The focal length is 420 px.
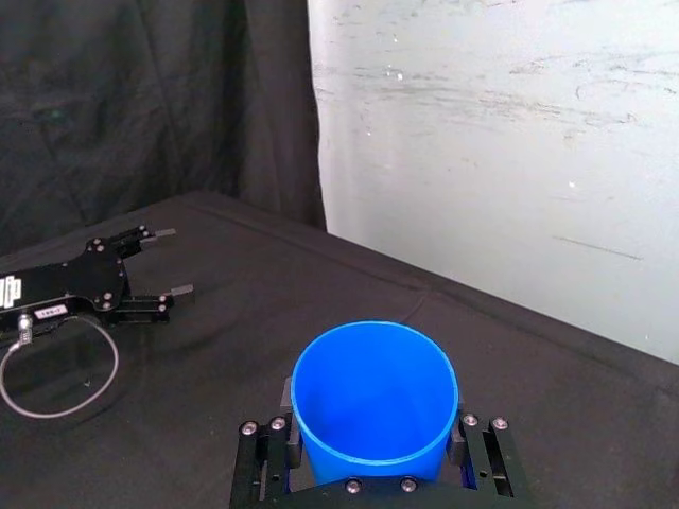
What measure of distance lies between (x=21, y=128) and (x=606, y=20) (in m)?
0.820

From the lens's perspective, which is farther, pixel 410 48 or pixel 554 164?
pixel 410 48

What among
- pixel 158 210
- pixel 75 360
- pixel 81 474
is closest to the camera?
pixel 81 474

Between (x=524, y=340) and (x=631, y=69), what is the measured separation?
1.207ft

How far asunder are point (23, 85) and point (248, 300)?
48.3 cm

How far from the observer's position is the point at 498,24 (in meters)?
0.588

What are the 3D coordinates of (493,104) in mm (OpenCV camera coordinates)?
(231, -242, 640)

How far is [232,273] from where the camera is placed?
1.832 feet

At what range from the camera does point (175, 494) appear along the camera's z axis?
0.297m

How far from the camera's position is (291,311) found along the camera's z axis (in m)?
0.474

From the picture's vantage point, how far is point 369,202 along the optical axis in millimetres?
933

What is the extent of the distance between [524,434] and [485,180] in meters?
0.483

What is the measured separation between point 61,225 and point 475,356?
2.328ft

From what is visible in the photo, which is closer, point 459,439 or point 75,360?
point 459,439

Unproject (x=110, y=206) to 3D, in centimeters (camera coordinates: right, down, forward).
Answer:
(-42.3, -10.0, 75.4)

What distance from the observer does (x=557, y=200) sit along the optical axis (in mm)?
629

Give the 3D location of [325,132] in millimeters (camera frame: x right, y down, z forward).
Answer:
(-42, -293, 946)

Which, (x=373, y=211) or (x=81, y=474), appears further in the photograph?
(x=373, y=211)

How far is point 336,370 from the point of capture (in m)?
0.182

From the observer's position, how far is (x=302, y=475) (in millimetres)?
301

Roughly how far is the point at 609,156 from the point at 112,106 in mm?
760

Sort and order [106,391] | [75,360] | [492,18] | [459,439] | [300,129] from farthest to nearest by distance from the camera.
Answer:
[300,129] → [492,18] → [75,360] → [106,391] → [459,439]

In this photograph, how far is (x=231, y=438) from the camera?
33.4cm
